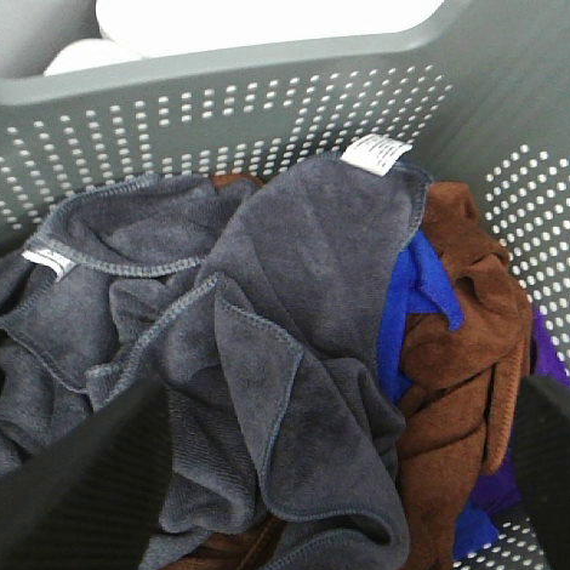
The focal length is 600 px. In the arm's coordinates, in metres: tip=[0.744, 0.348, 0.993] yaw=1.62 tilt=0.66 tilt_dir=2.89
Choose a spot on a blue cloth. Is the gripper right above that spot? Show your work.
Blue cloth: pixel (420, 285)
Where the gripper would land: (252, 423)
Offset right in the picture ≈ 0.095 m
Offset up in the picture ≈ 0.076 m
Picture right, in the arm's axes = (cos(yaw), sin(yaw)) = (cos(1.62), sin(1.62)) = (-0.049, 0.999)
Picture up, in the arm's axes = (-sin(yaw), cos(yaw)) = (-0.999, -0.049)
Move = offset right × picture right + offset up × picture up = 0.095 × (-0.049, 0.999) + 0.076 × (-0.999, -0.049) = (-0.081, 0.091) m
Target = tip + move = (0.744, 0.348) + (-0.081, 0.091) = (0.663, 0.439) m
Distance to move = √((-0.081)² + 0.091²) = 0.122 m
Lined up (within 0.02 m)? 0.122 ≥ 0.02, so no
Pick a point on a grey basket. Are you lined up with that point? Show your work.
Grey basket: pixel (506, 91)
Where the gripper would land: (252, 423)
Offset right in the picture ≈ 0.132 m
Offset up in the picture ≈ 0.182 m
Picture right, in the arm's axes = (cos(yaw), sin(yaw)) = (cos(1.62), sin(1.62)) = (-0.049, 0.999)
Picture up, in the arm's axes = (-sin(yaw), cos(yaw)) = (-0.999, -0.049)
Move = offset right × picture right + offset up × picture up = 0.132 × (-0.049, 0.999) + 0.182 × (-0.999, -0.049) = (-0.188, 0.123) m
Target = tip + move = (0.744, 0.348) + (-0.188, 0.123) = (0.556, 0.471) m
Distance to move = √((-0.188)² + 0.123²) = 0.225 m
Lined up (within 0.02 m)? 0.225 ≥ 0.02, so no
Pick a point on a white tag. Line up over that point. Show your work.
White tag: pixel (374, 152)
Where the gripper would land: (252, 423)
Offset right in the picture ≈ 0.061 m
Offset up in the picture ≈ 0.144 m
Picture right, in the arm's axes = (cos(yaw), sin(yaw)) = (cos(1.62), sin(1.62)) = (-0.049, 0.999)
Picture up, in the arm's axes = (-sin(yaw), cos(yaw)) = (-0.999, -0.049)
Move = offset right × picture right + offset up × picture up = 0.061 × (-0.049, 0.999) + 0.144 × (-0.999, -0.049) = (-0.147, 0.054) m
Target = tip + move = (0.744, 0.348) + (-0.147, 0.054) = (0.597, 0.402) m
Distance to move = √((-0.147)² + 0.054²) = 0.157 m
Already lined up (within 0.02 m)? 0.157 ≥ 0.02, so no
